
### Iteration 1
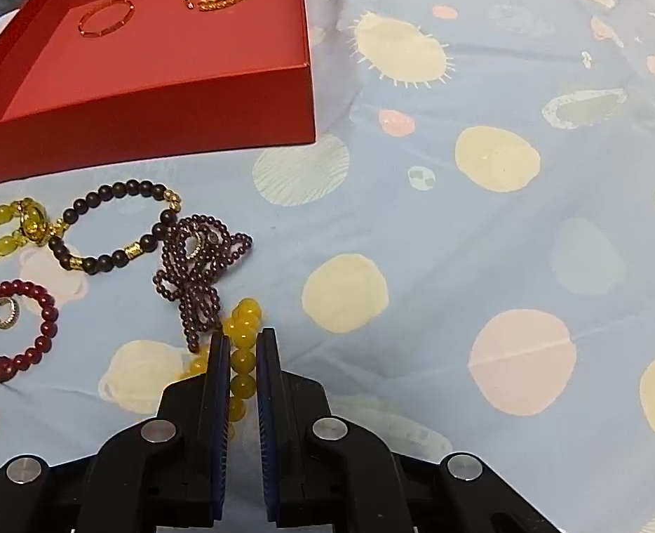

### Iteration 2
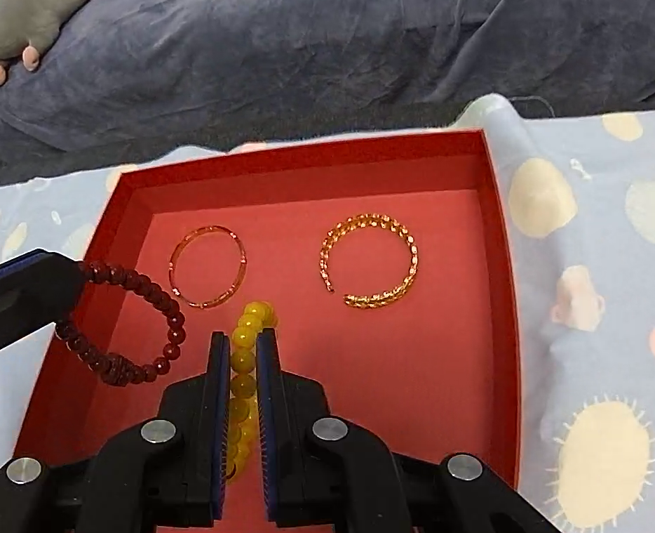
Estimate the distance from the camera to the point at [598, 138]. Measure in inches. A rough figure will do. 10
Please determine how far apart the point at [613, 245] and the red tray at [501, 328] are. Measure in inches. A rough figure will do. 4
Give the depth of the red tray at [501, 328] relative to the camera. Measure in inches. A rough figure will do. 8
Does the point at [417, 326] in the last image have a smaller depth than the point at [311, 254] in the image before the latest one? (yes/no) no
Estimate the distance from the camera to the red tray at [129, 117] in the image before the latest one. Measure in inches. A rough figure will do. 7
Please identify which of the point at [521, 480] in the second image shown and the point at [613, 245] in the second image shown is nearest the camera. point at [521, 480] in the second image shown
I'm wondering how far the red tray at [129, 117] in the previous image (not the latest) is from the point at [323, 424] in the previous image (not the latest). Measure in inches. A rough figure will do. 7
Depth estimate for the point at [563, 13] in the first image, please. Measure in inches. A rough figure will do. 11
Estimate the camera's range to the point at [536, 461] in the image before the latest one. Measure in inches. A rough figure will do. 6
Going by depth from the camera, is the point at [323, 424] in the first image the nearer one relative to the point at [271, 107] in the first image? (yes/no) yes
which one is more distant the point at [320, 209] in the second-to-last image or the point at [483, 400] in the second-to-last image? point at [320, 209] in the second-to-last image
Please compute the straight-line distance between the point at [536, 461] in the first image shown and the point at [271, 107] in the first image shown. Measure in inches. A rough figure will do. 7
